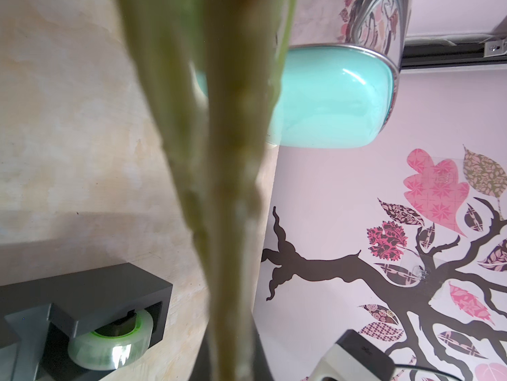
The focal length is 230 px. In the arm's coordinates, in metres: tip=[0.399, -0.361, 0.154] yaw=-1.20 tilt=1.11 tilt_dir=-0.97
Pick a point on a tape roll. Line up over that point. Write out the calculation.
Tape roll: at (111, 348)
Where the gripper would land: (51, 243)
Error right in the image ≈ -0.010 m (as if seen from straight overhead; perspective puts the point's pixel right of the landing spot)
Error up in the image ≈ -0.041 m
Image right, in the arm's axes = (cos(yaw), sin(yaw)) = (cos(-1.20), sin(-1.20)) = (0.362, -0.932)
Image up, in the arm's axes = (-sin(yaw), cos(yaw)) = (0.932, 0.362)
Move = error right * image right + error up * image up = -0.010 * (0.362, -0.932) + (-0.041) * (0.932, 0.362) = (-0.042, -0.006) m
New position = tip + move = (0.399, -0.361) + (-0.042, -0.006) = (0.357, -0.367) m
Distance to move = sqrt((-0.042)^2 + (-0.006)^2) = 0.042 m
Lined up before the move (within 0.02 m)? 0.042 >= 0.02, so no
